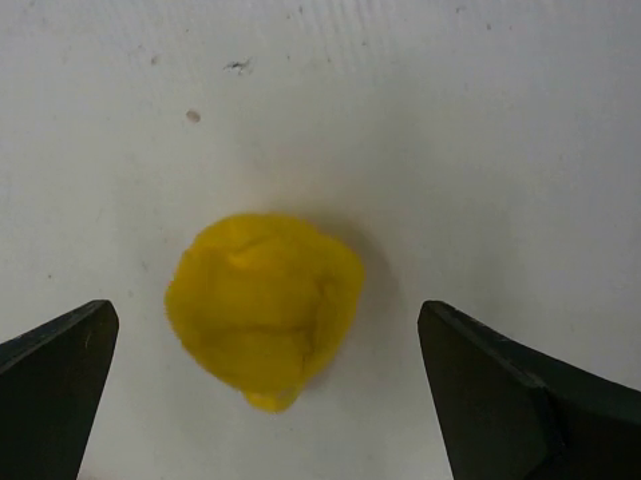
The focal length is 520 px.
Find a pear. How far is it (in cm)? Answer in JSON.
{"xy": [265, 305], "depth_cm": 15.6}
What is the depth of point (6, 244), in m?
0.267
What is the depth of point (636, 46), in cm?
13.7
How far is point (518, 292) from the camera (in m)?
0.178
